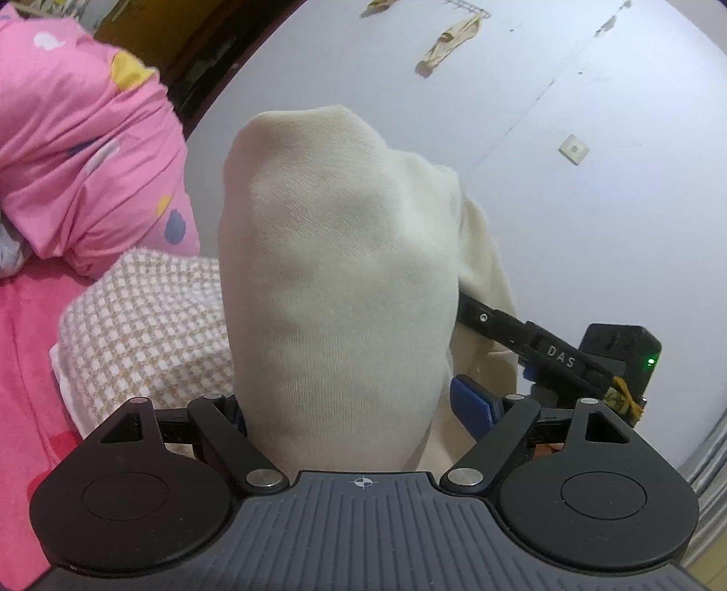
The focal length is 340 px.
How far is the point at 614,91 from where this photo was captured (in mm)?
769

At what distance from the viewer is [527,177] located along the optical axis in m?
0.913

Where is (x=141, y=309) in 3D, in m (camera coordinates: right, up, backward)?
(-0.171, -0.006, -0.220)

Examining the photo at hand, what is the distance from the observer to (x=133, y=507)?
4.5cm

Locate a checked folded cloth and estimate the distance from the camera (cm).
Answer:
(146, 328), 21.2 cm

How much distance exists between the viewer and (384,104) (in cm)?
104.3

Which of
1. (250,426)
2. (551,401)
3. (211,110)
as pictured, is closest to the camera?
(250,426)

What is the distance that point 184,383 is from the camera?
200 mm

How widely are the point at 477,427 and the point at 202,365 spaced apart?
189 millimetres

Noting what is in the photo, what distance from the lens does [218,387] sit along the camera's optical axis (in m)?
0.214

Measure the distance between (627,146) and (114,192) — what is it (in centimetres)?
130.0

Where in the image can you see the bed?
[27, 346]

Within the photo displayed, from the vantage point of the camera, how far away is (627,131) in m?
0.774

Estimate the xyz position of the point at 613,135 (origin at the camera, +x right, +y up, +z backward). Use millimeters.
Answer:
(811, 543, -796)

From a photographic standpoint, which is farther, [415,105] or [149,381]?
[415,105]

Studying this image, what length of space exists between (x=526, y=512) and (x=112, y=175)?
44.9 centimetres

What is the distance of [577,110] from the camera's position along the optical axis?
0.831m

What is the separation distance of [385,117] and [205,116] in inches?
37.17

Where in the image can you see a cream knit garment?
(336, 291)

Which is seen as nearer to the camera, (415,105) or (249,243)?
(249,243)
